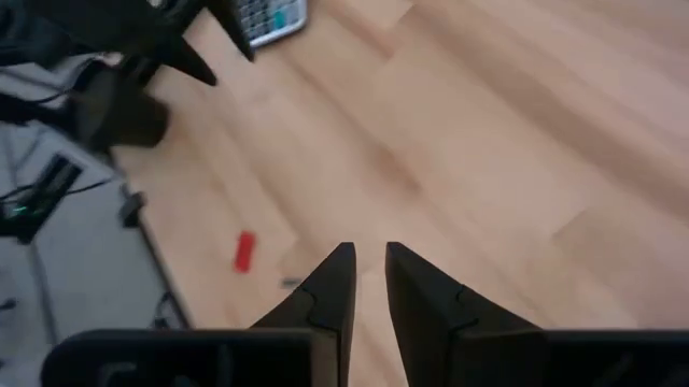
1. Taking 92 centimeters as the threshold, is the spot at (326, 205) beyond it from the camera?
no
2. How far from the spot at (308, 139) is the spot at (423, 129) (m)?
0.138 meters
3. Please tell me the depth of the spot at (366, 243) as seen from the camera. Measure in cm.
36.3 centimeters
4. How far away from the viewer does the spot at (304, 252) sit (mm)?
395 millimeters
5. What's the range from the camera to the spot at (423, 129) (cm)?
35.6 centimeters
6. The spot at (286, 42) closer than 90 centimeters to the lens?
yes
